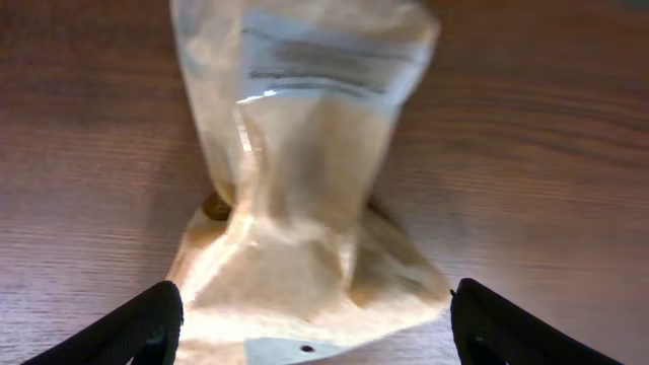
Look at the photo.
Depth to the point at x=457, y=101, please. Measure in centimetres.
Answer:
~17.7 centimetres
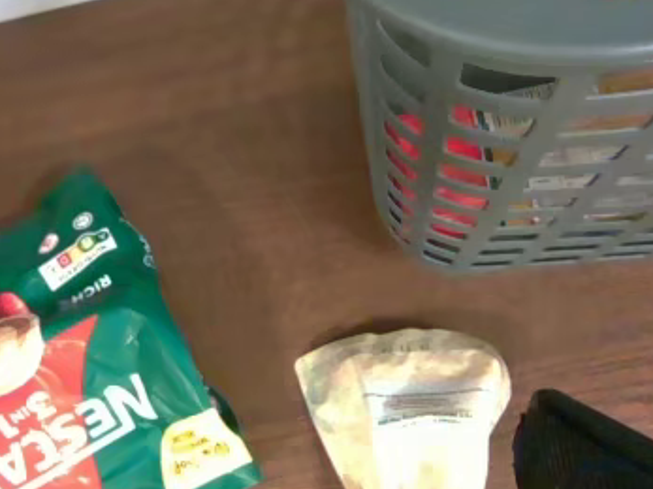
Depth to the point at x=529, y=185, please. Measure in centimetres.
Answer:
~26.1 centimetres
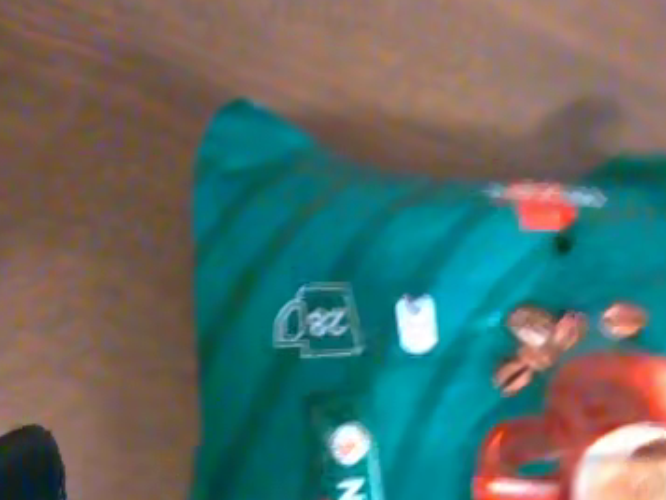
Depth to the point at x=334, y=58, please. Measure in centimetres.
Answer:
~23.7 centimetres
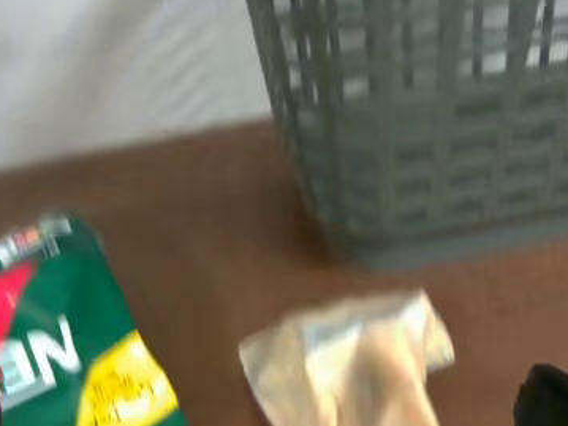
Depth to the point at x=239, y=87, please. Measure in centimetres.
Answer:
~59.9 centimetres
